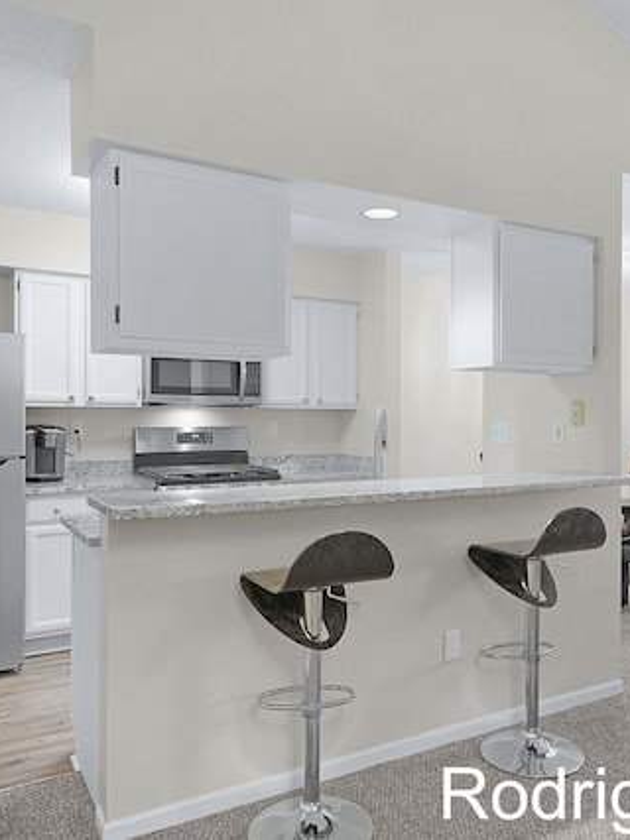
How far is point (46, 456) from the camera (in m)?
4.22
